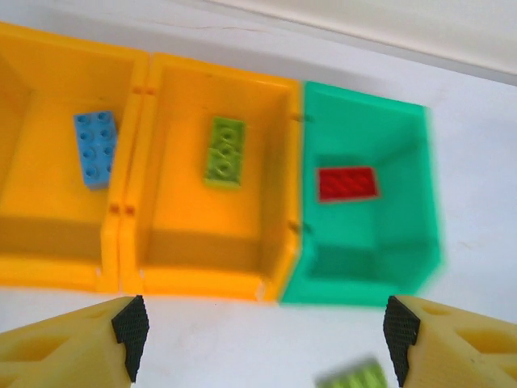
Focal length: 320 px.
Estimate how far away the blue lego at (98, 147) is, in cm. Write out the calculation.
Physical size: about 6.5 cm
Edge pixels: (93, 112), (104, 187)
Size in pixels = sqrt((104 - 93)^2 + (187 - 112)^2) = 76 px
Distance = focal length * physical size / size in pixels = 320 * 6.5 / 76 = 27.4 cm
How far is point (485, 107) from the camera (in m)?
0.415
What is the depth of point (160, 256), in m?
0.272
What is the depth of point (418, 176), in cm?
27.6
